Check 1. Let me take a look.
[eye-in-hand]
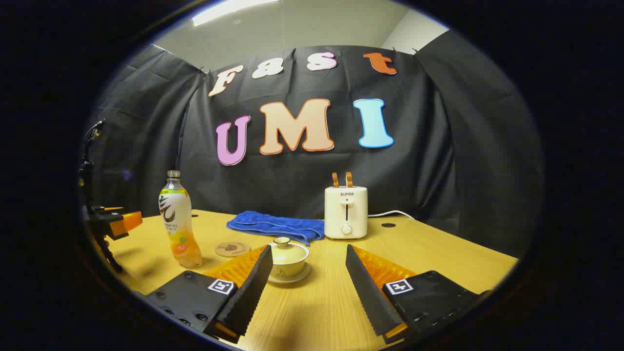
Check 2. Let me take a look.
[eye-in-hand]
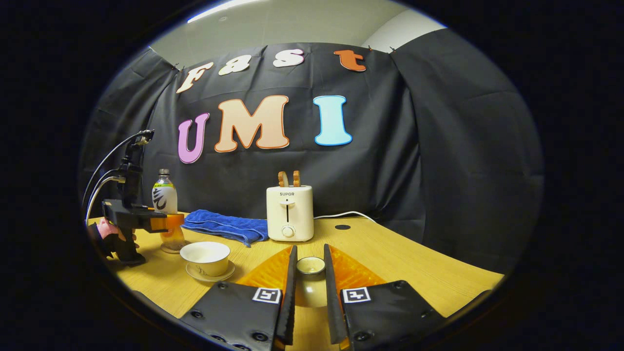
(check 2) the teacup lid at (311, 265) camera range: 0.121 m.
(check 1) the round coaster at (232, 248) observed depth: 0.339 m.
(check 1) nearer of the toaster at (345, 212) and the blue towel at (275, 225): The toaster.
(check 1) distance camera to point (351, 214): 0.442 m.
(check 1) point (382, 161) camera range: 0.708 m.
